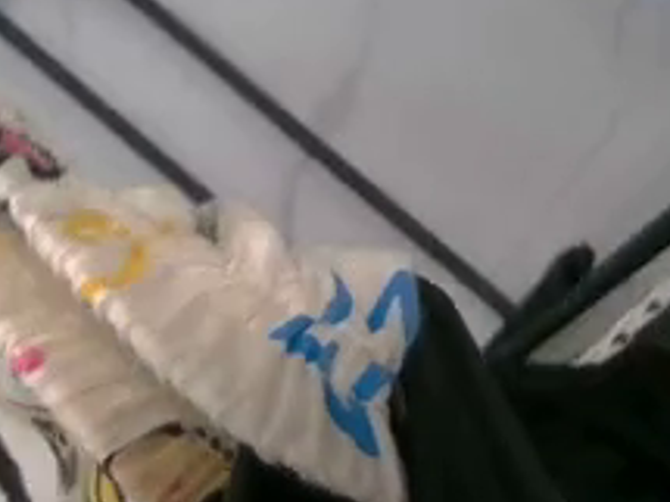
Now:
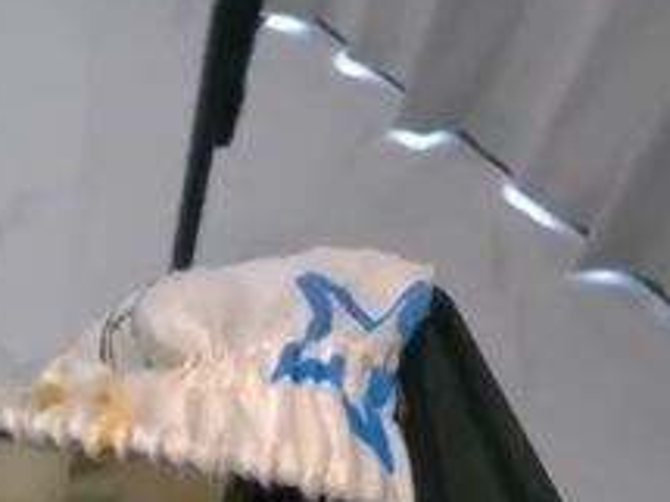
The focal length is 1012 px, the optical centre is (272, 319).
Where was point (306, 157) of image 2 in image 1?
out of view
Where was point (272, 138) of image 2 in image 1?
out of view
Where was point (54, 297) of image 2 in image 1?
out of view
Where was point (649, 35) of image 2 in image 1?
out of view
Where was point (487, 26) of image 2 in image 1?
out of view
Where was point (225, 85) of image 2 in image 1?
out of view
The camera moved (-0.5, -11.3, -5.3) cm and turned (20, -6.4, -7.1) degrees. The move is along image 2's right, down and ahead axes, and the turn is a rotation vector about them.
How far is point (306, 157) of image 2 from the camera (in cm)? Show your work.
In image 1: out of view, so can't triangulate
Depth by eye ≈ 165.6 cm
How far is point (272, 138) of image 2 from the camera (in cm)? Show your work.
In image 1: out of view, so can't triangulate
Depth by eye ≈ 166.5 cm
